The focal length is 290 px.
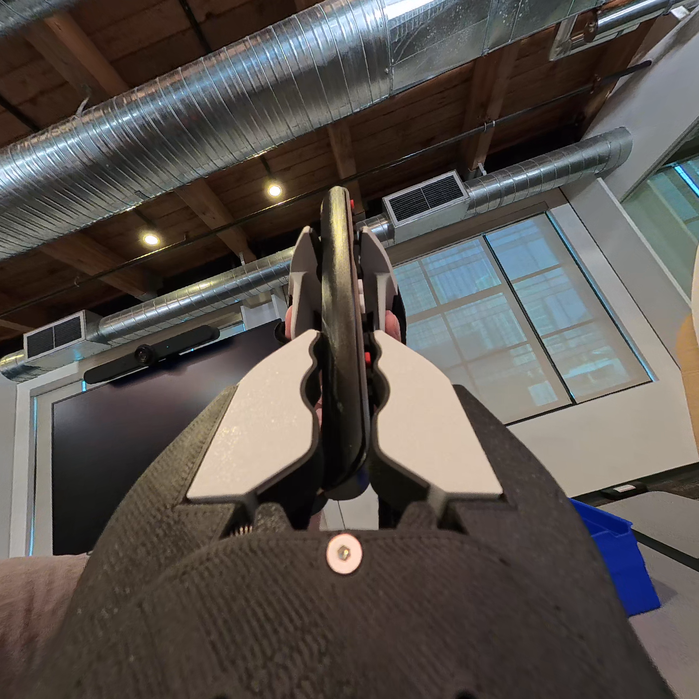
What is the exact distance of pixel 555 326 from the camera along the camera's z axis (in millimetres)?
3011

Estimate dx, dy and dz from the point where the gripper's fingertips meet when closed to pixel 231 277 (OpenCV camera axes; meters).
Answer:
(-1.141, -0.692, 2.690)

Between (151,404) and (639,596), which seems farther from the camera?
(151,404)

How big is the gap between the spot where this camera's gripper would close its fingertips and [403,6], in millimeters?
1958

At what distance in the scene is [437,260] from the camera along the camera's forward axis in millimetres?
3405

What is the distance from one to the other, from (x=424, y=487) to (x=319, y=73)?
1.967 metres

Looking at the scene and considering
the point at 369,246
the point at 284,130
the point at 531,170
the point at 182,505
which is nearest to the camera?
the point at 182,505

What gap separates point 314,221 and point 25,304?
2716mm

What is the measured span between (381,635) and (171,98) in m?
2.059

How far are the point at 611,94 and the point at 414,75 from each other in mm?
2346

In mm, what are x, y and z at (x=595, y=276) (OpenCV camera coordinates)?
(2506, -741, 2993)

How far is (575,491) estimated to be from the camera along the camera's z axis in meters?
2.552

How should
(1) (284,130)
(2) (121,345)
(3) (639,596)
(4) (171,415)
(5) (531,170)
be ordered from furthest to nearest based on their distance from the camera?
1. (2) (121,345)
2. (5) (531,170)
3. (4) (171,415)
4. (1) (284,130)
5. (3) (639,596)

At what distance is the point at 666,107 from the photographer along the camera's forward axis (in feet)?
7.278

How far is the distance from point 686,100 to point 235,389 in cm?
363.8

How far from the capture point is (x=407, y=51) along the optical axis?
4.756 feet

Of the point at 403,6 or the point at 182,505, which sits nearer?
the point at 182,505

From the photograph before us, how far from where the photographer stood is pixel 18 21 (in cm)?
112.6

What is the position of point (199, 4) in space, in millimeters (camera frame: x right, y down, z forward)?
(-813, -1869, 1587)

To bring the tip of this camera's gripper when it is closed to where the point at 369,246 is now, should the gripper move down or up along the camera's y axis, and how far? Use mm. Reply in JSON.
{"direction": "up", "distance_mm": 54}

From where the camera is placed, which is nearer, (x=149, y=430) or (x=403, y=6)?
(x=403, y=6)

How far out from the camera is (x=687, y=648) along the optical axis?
0.326m

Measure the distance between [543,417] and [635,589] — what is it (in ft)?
9.127

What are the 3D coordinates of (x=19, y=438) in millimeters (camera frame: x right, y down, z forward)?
(-4094, 1109, 3638)

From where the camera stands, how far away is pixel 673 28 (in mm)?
2034

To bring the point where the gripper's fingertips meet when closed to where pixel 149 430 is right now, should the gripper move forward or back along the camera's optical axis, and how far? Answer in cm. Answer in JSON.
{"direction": "forward", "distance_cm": 161.8}

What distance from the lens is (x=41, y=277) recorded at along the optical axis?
2904 mm
